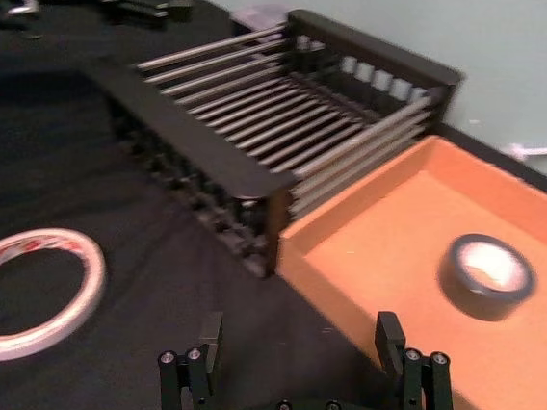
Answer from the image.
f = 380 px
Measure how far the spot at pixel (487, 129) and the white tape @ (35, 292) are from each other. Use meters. about 0.461 m
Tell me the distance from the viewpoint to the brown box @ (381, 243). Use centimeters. about 30.1 cm
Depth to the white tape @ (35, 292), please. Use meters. about 0.256 m
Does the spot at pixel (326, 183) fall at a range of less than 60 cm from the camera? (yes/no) yes
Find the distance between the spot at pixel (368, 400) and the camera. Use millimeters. about 214 mm
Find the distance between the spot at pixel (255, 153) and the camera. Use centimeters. about 36.0 cm
